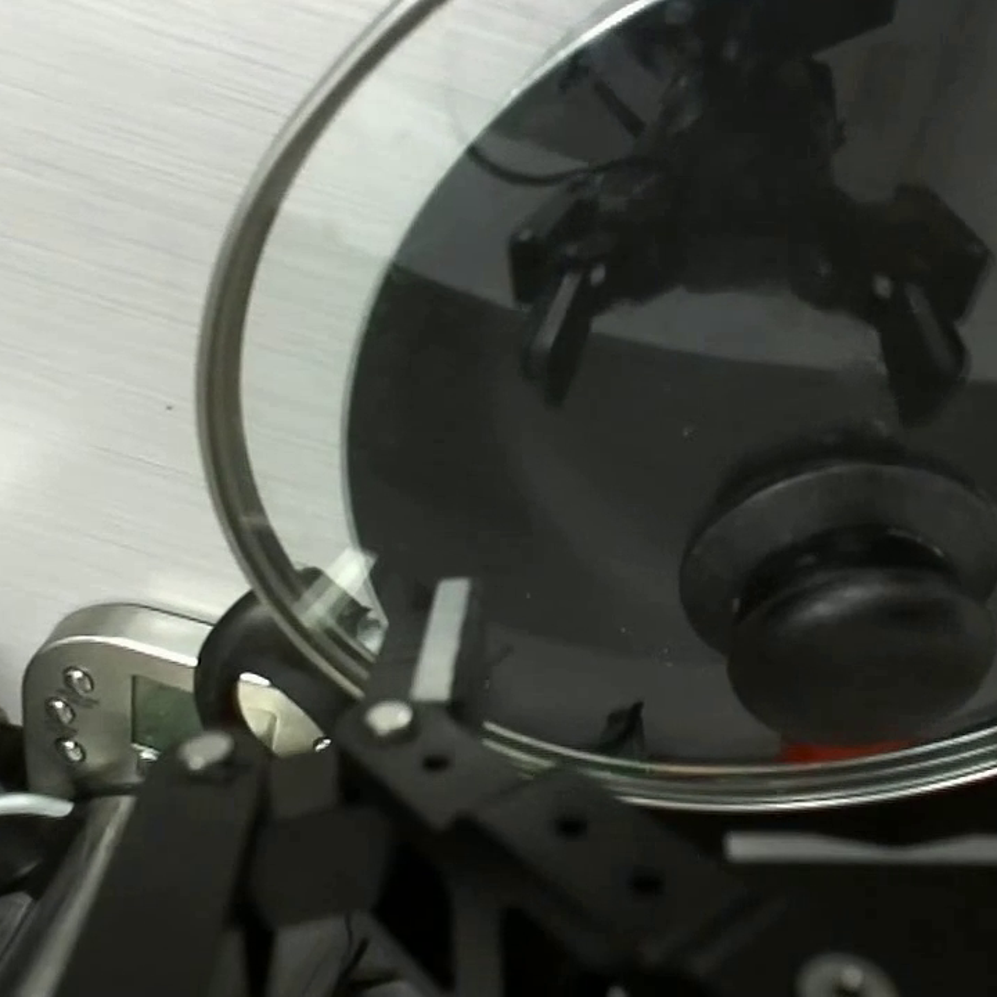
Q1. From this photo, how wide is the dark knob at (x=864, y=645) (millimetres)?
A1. Around 45 mm across.

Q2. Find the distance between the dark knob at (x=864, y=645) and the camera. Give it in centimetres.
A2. 17.2 cm from the camera.

